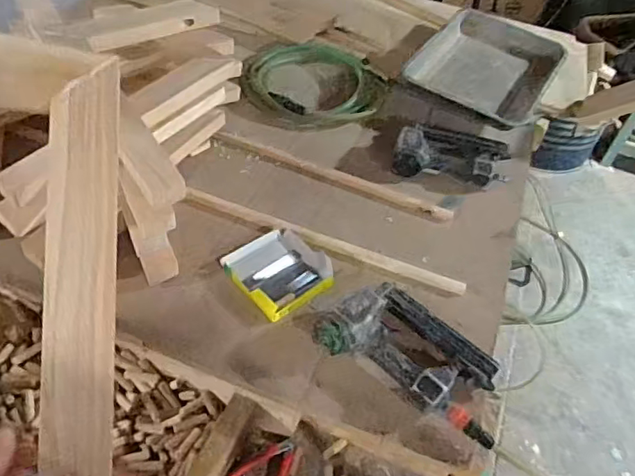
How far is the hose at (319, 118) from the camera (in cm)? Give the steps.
Endpoints: (239, 83), (386, 83)
Actual size ≈ 34.6 cm
Size in pixels = 386 - 239 = 147 px
Focal length ≈ 550 px
Distance = focal length · actual size / size in pixels = 550 · 34.6 / 147 = 129.5 cm
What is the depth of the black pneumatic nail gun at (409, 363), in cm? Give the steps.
Endpoints: (315, 324), (495, 439)
Actual size ≈ 30.7 cm
Size in pixels = √((495 - 315)² + (439 - 324)²) = 214 px
Distance = focal length · actual size / size in pixels = 550 · 30.7 / 214 = 78.9 cm
